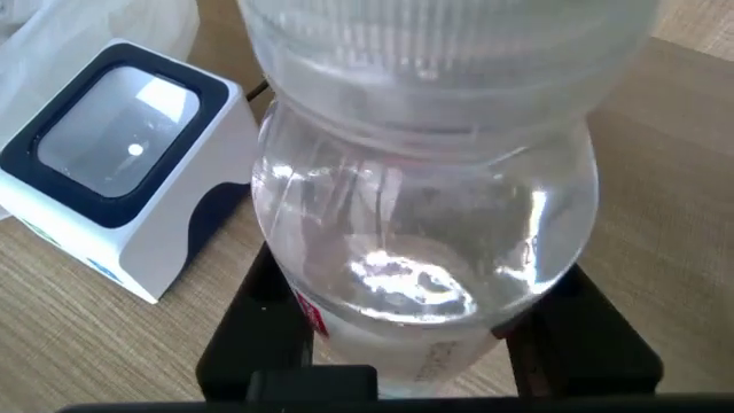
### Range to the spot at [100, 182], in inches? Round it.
7 in

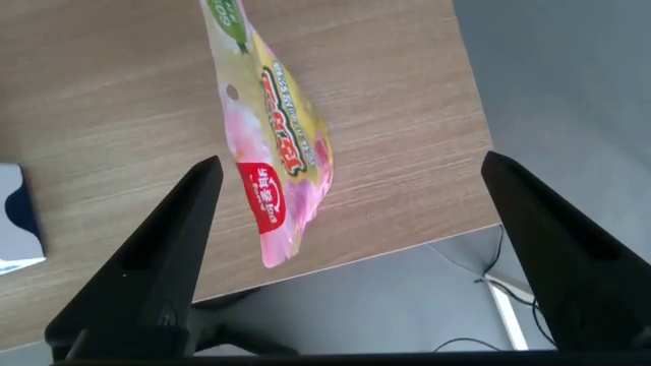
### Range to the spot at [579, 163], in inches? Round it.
45 in

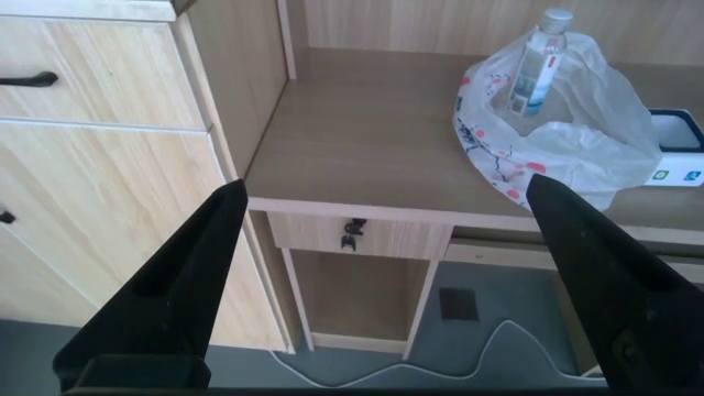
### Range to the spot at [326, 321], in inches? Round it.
39 in

